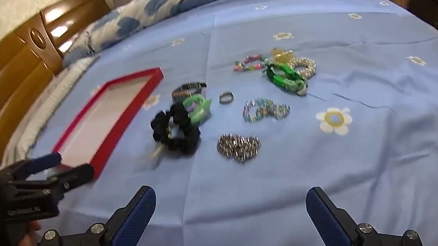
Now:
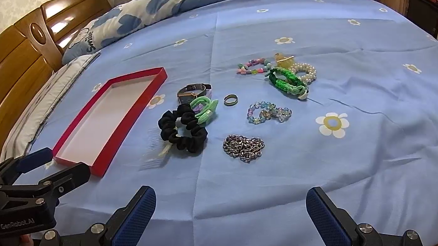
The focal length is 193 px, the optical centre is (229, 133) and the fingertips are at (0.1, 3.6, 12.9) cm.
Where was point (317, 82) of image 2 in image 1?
[317, 76]
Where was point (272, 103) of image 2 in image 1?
[269, 100]
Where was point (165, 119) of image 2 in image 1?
[157, 120]
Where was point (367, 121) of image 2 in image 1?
[372, 116]
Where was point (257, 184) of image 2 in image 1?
[253, 185]
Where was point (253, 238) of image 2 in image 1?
[249, 244]
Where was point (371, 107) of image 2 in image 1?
[375, 101]
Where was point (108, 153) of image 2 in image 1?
[102, 155]
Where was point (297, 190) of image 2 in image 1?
[297, 192]
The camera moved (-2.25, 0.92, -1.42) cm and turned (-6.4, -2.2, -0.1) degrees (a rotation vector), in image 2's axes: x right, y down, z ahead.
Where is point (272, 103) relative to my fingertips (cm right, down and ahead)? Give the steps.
Match in image 1: (269, 100)
Lens distortion: too large to triangulate
Depth by eye ≈ 28.9 cm
Right of the camera ≈ 6.6 cm
Down from the camera ≈ -4.5 cm
Offset = (right, down, depth) − fingertips = (6.6, -4.5, 28.9) − (0.1, 3.6, 12.9) = (6.5, -8.1, 16.0) cm
Would closing now pinch that exact spot? no
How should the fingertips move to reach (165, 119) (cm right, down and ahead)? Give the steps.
Match in image 1: (157, 120)
Lens distortion: too large to triangulate
Depth by eye ≈ 27.4 cm
Right of the camera ≈ -9.5 cm
Down from the camera ≈ -2.0 cm
Offset = (right, down, depth) − fingertips = (-9.5, -2.0, 27.4) − (0.1, 3.6, 12.9) = (-9.6, -5.6, 14.5) cm
Would closing now pinch that exact spot? no
